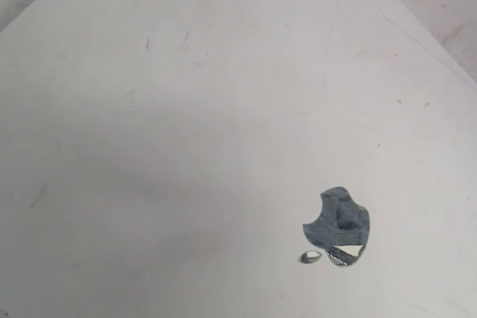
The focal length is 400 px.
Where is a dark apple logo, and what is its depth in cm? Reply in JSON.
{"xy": [336, 233], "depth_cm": 17.8}
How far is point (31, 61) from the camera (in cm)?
15.7
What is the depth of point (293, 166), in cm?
17.7
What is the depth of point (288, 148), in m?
0.177
